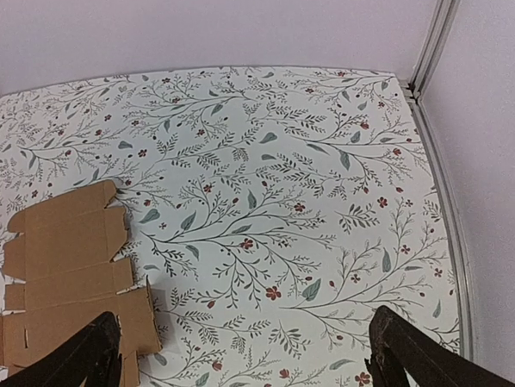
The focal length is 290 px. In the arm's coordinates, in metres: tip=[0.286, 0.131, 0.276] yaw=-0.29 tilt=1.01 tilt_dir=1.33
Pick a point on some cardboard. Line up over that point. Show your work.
Cardboard: at (68, 242)
Spot straight below the gripper: (263, 341)
Gap right in the image ≈ -0.298 m
Gap up in the image ≈ 0.132 m
Image right, in the arm's axes = (cos(yaw), sin(yaw)) = (cos(-0.29), sin(-0.29)) = (0.958, -0.286)
Image up, in the arm's axes = (-sin(yaw), cos(yaw)) = (0.286, 0.958)
Move = gap right × image right + gap up × image up = -0.298 × (0.958, -0.286) + 0.132 × (0.286, 0.958) = (-0.248, 0.212) m
Target = tip + move = (0.286, 0.131) + (-0.248, 0.212) = (0.038, 0.343) m
Distance to move = √((-0.248)² + 0.212²) = 0.326 m
Lined up to begin with (within 0.02 m)? 0.326 ≥ 0.02, so no
